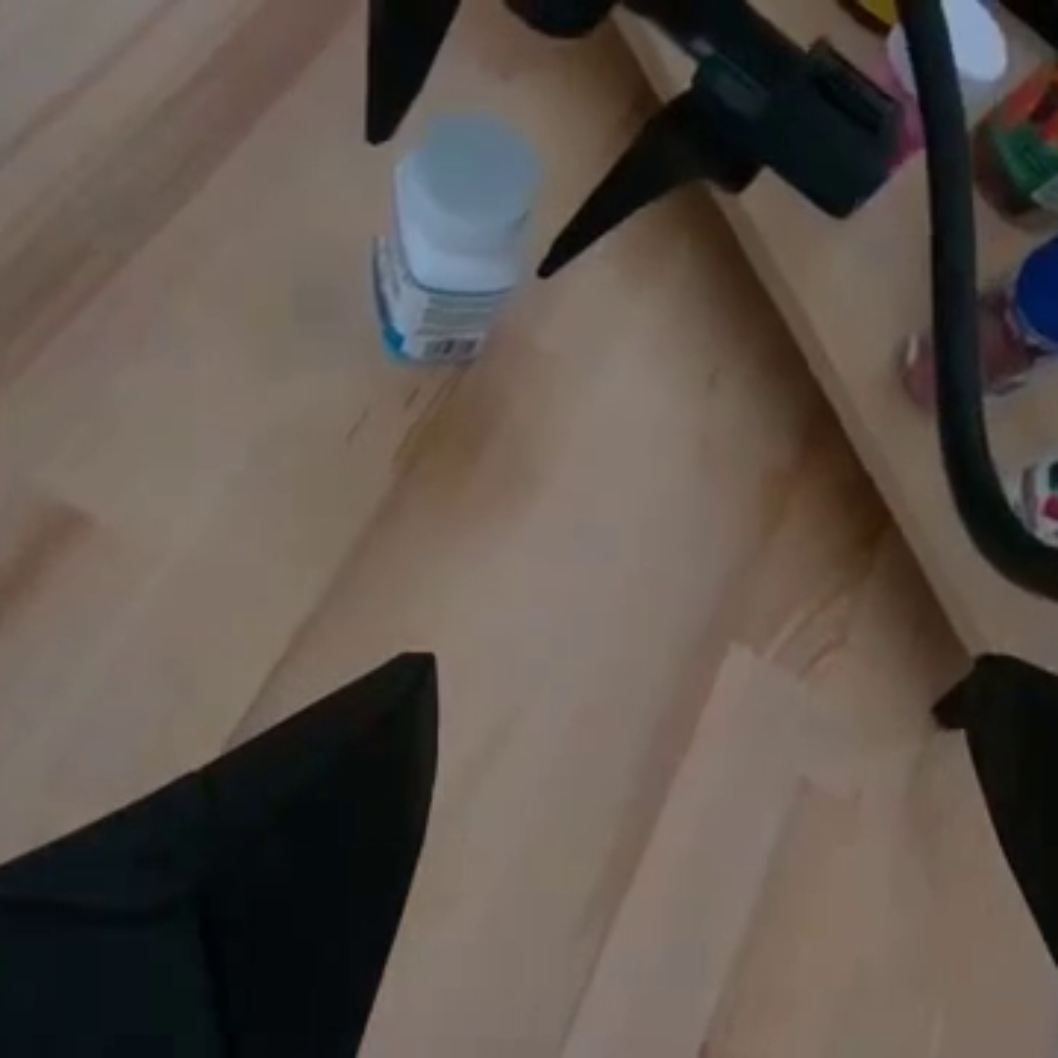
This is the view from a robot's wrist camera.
1. Planning a pinch grasp on the small white bottle @ (448,254): how wide is it? Round it.
Around 0.04 meters.
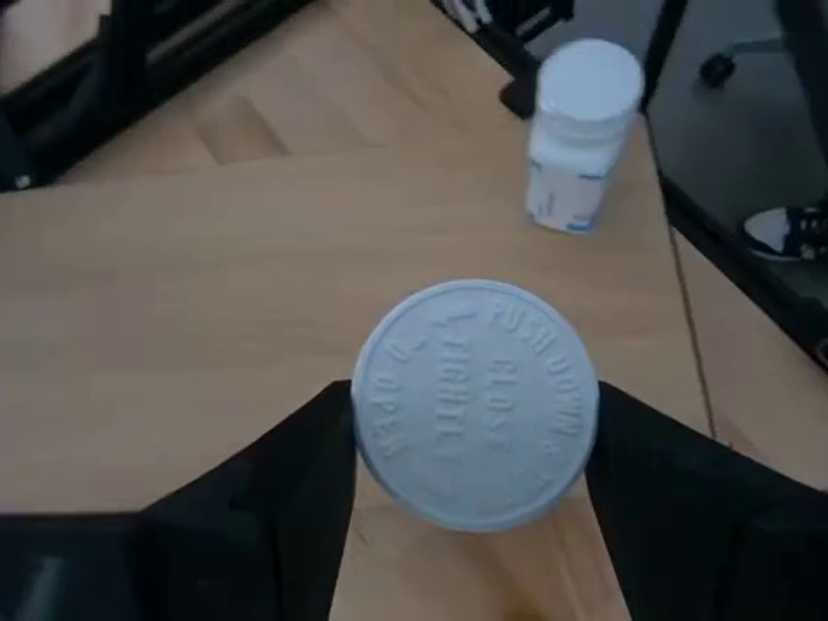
2. Planning a pinch grasp on the white cap @ (590,71): how wide is it? Round it.
Around 0.04 meters.
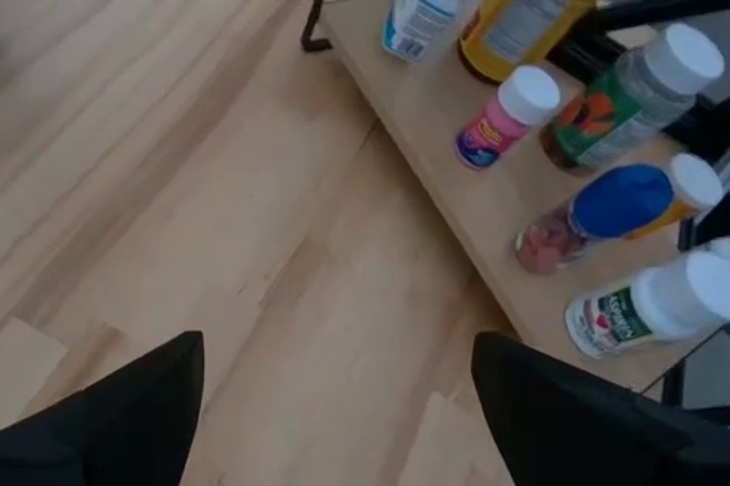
3. Planning a pinch grasp on the pink bottle @ (523,103): how wide is it? Round it.
Around 0.04 meters.
